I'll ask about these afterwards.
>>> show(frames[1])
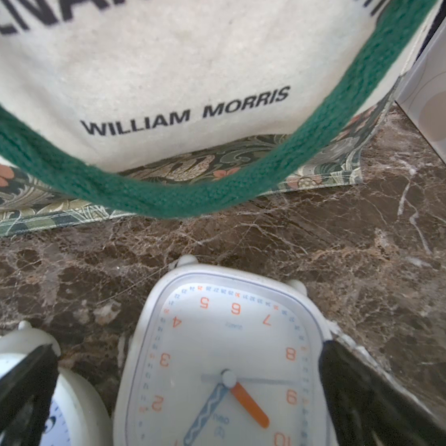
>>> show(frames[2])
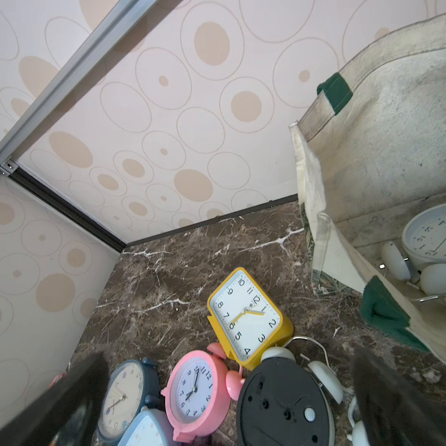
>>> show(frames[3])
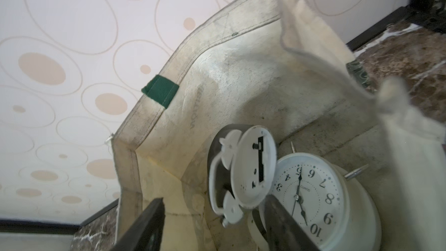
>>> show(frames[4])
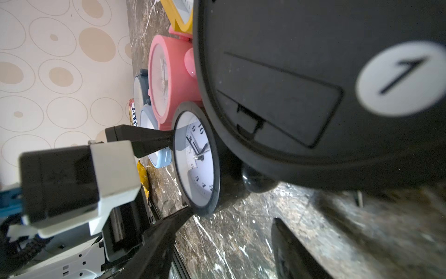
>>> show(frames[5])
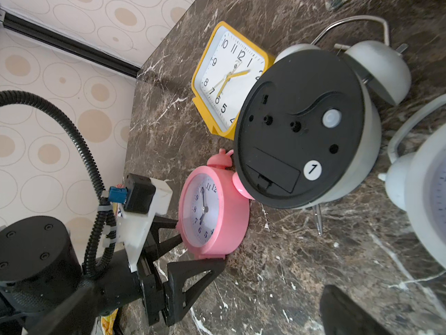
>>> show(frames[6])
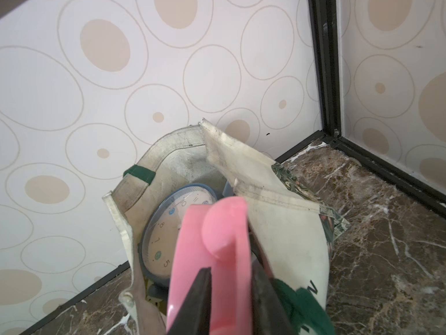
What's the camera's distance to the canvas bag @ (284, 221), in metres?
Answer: 0.198
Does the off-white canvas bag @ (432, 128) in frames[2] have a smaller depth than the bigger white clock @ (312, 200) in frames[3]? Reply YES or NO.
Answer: NO
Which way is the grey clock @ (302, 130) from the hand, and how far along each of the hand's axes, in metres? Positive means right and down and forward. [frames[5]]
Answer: (0.071, -0.034, 0.105)
